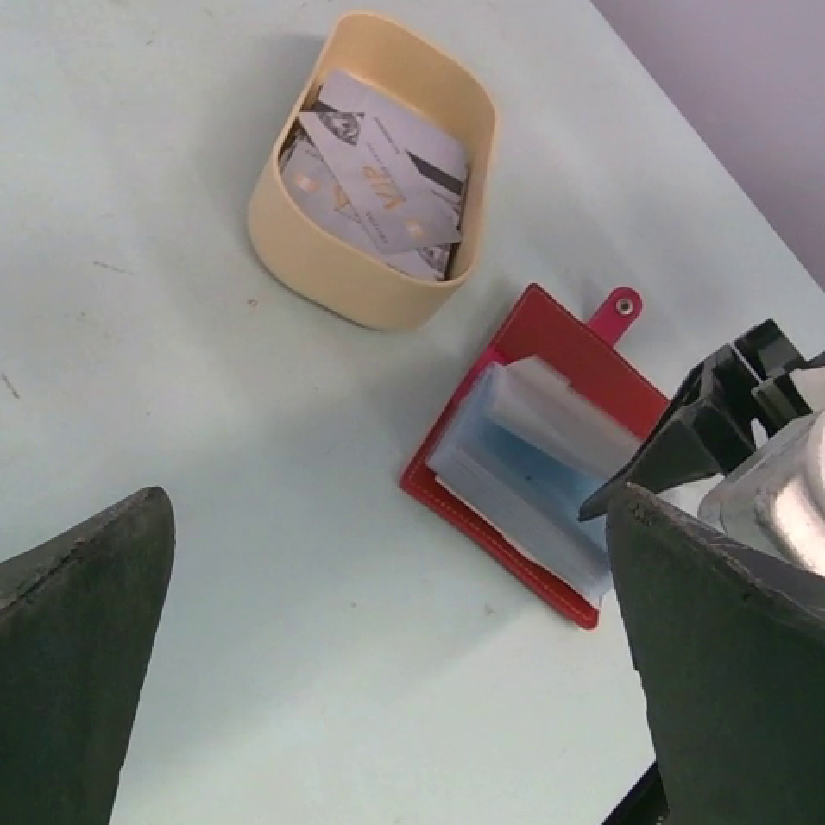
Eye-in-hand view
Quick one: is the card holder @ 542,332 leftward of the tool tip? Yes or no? no
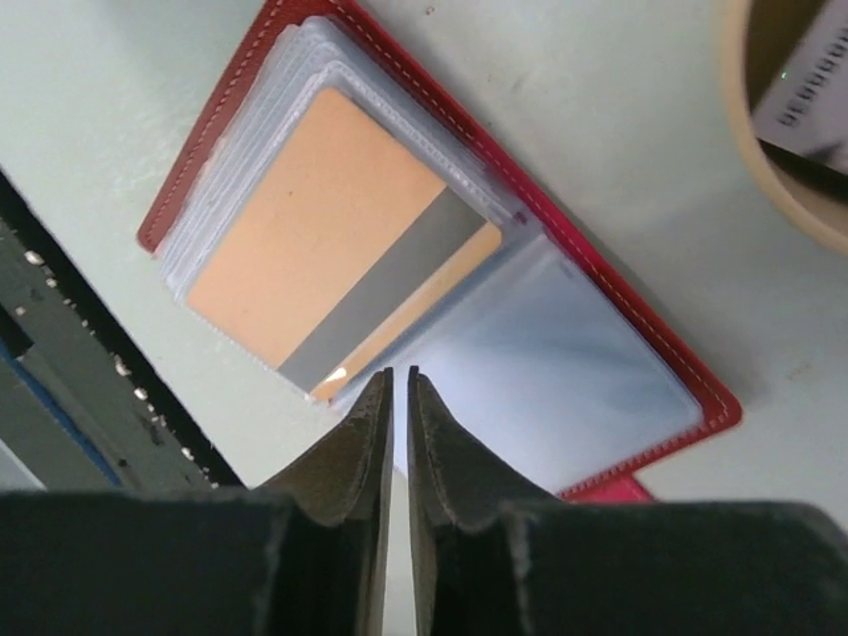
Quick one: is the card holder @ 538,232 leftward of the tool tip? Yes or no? no
